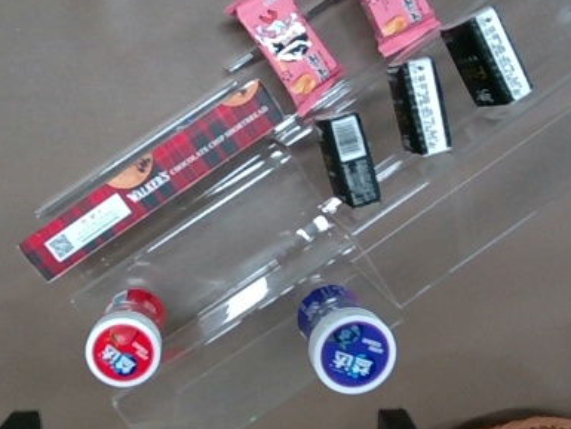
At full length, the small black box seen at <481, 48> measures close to 71 mm.
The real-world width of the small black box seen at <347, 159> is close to 36 mm.
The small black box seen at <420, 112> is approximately 39 mm in width.
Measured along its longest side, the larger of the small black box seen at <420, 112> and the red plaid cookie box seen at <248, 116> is the red plaid cookie box.
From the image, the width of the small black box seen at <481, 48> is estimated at 48 mm.
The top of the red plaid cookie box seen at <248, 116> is 113 mm above the table.
